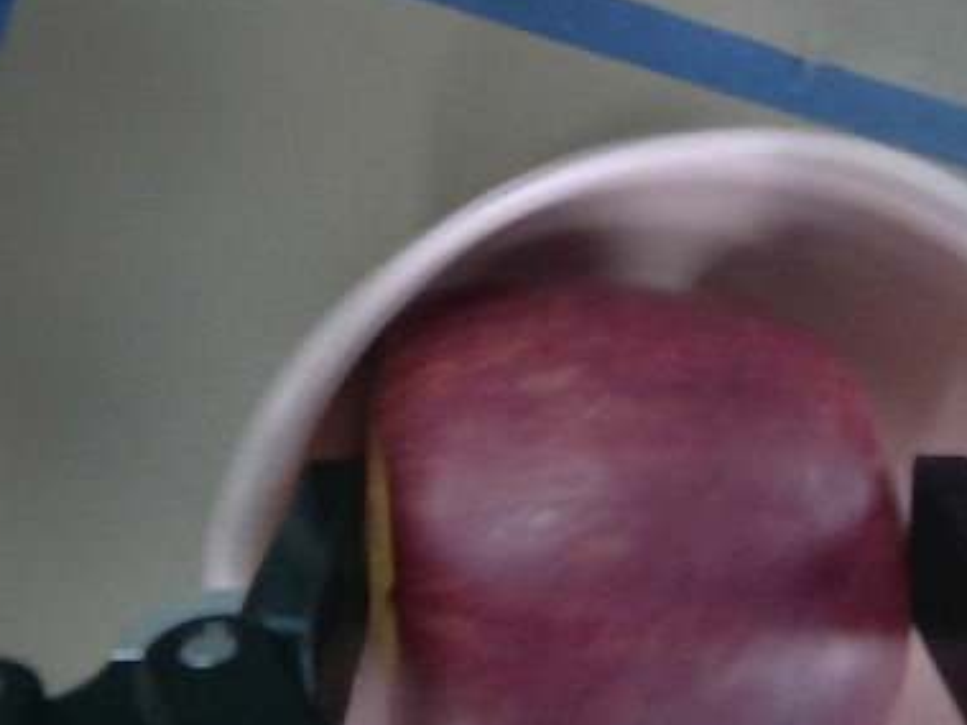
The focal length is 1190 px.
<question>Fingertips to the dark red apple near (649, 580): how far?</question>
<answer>My estimate: 19 millimeters.</answer>
